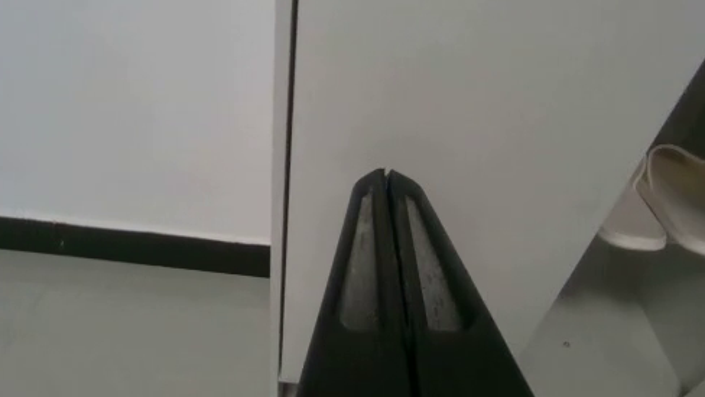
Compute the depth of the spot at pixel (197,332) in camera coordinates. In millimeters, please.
~653 mm
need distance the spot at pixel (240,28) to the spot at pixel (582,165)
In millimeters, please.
~377 mm
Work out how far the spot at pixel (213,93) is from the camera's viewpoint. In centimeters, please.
~55.9 cm
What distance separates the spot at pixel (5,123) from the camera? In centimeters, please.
~59.2 cm
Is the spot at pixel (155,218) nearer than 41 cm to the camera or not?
no
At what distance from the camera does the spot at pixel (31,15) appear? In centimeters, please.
~50.8 cm
